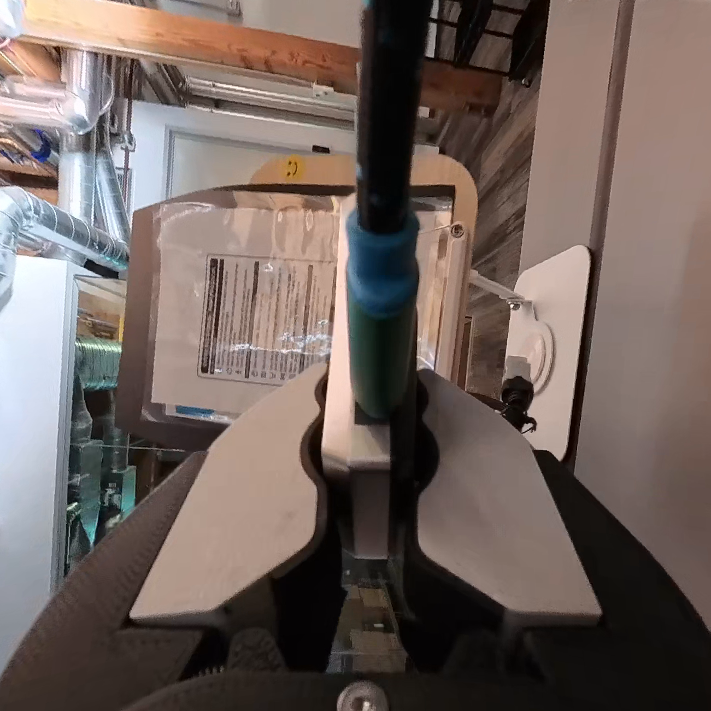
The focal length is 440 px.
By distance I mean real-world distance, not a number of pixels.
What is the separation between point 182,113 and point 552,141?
13.986 ft

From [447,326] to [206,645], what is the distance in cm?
35.4

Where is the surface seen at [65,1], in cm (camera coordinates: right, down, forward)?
(-155.0, -187.3, 270.4)

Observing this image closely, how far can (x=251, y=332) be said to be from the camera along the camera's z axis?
1.510 feet

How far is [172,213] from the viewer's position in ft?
1.58

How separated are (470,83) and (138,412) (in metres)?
3.05

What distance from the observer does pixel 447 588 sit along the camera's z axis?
64mm

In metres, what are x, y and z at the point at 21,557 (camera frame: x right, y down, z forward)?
(-1.919, 1.187, 2.523)

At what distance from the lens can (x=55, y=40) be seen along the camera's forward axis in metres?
2.75

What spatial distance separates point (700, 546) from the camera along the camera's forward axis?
25.4 cm

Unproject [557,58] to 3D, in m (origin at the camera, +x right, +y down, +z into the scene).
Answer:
(0.244, -0.349, 0.558)

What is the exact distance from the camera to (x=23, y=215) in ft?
8.42

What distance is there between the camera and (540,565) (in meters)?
0.07

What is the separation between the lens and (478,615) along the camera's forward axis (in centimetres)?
6.0

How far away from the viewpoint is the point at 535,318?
0.51 metres
